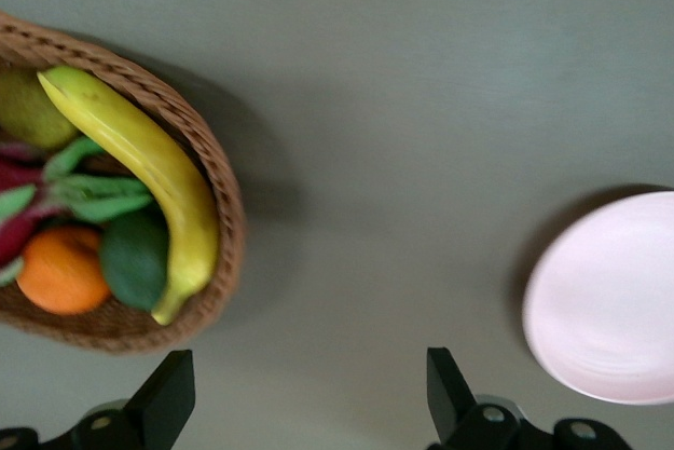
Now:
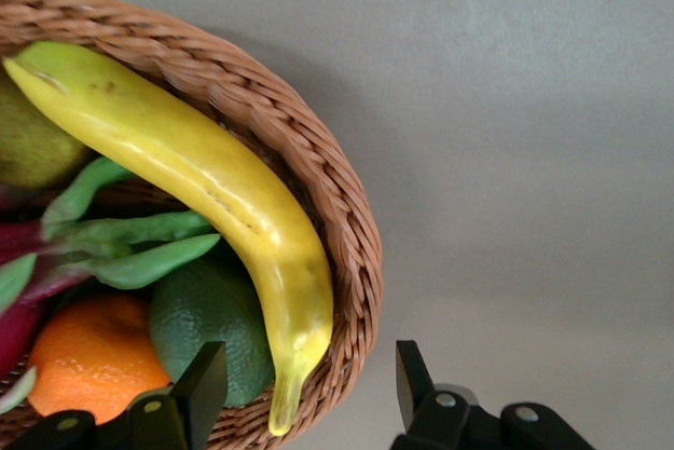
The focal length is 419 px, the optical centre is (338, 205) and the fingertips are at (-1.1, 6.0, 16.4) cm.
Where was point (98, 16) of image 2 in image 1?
[94, 58]
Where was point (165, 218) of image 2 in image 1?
[120, 180]
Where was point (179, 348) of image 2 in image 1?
[114, 263]
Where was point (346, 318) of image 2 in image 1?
[219, 262]
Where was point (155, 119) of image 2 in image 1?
[119, 119]
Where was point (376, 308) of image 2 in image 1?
[236, 257]
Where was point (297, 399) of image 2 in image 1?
[179, 306]
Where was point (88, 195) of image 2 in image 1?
[75, 158]
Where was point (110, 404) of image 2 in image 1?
[66, 293]
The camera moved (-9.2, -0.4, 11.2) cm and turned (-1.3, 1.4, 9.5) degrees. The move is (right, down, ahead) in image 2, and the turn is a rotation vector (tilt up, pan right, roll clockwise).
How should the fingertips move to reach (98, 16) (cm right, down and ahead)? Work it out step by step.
Match in image 1: (94, 58)
Lens distortion: small
With the camera's turn undone = (94, 58) rotated by (1.3, -1.4, -9.5) degrees = (56, 89)
Disparity in y = 89 - 16 = 73 px
Pixels from centre = 89 - 205 = -116 px
Depth = (focal length × move down - pixels from centre × move ahead) / disparity = (419 × (-0.4) - (-116) × 11.2) / 73 = (-167.6 - (-1299.2)) / 73 = 1131.6 / 73 = 15.5 cm
Right of the camera ≈ -9.0 cm
Down from the camera ≈ -7.1 cm
Offset = (right, down, depth) - fingertips = (-9.0, -7.1, 15.5) - (-1.1, 6.0, 16.4) = (-7.9, -13.1, -0.9) cm
If I closed now, would that point be between the fingertips? no
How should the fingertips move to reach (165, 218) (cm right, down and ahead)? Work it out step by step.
Match in image 1: (120, 180)
Lens distortion: small
With the camera's turn undone = (120, 180) rotated by (1.3, -1.4, -9.5) degrees = (105, 208)
Disparity in x = 105 - 165 = -60 px
Pixels from centre = 105 - 338 = -233 px
Depth = (focal length × move right - pixels from centre × move ahead) / disparity = (419 × (-9.2) - (-233) × 11.2) / (-60) = (-3854.8 - (-2609.6)) / (-60) = -1245.2 / (-60) = 20.8 cm
Right of the camera = (x - centre x) × depth / focal length = (165 - 338) × 20.8 / 419 = -8.6 cm
Down from the camera = (y - centre y) × depth / focal length = (218 - 205) × 20.8 / 419 = 0.6 cm
Offset = (right, down, depth) - fingertips = (-8.6, 0.6, 20.8) - (-1.1, 6.0, 16.4) = (-7.5, -5.4, 4.4) cm
If I closed now, would that point be between the fingertips? no
